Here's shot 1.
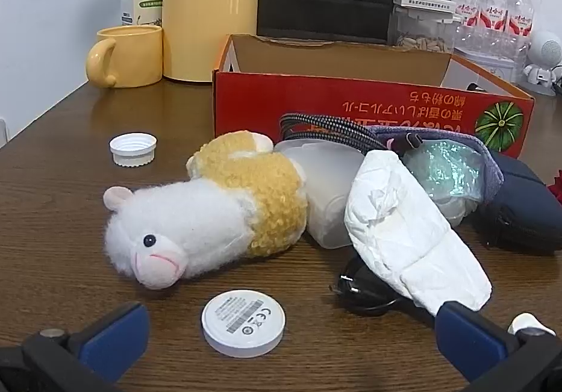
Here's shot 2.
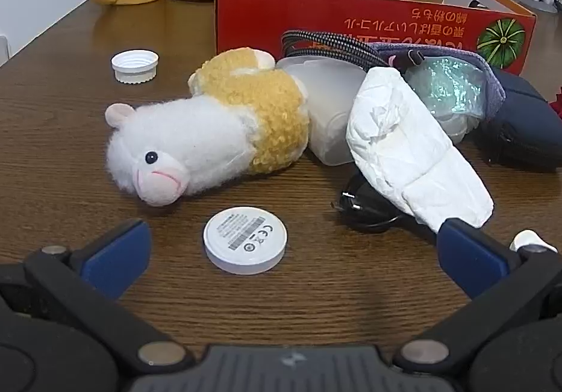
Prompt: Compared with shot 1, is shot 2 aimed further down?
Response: Yes

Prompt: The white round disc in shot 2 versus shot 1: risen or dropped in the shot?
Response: Risen

